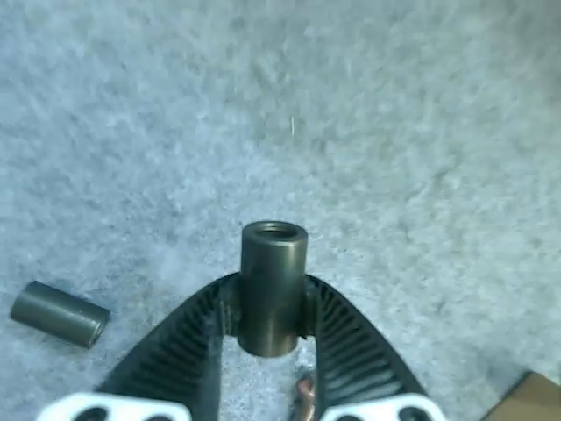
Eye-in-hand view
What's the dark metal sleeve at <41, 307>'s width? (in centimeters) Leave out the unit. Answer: 1.8
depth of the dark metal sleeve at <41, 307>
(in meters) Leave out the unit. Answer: 0.162
